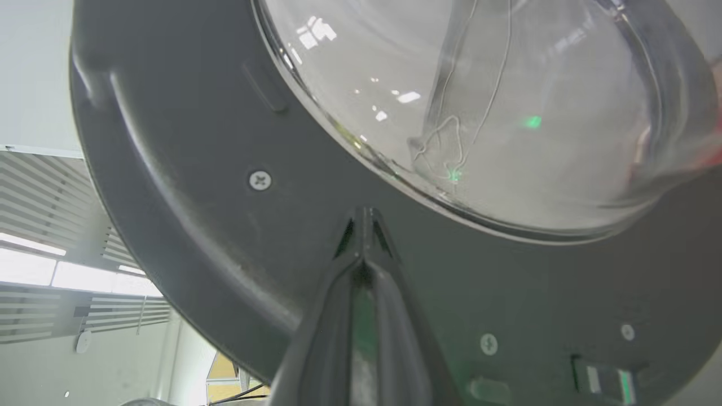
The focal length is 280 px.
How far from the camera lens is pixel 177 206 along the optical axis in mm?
115

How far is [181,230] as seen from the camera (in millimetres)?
113
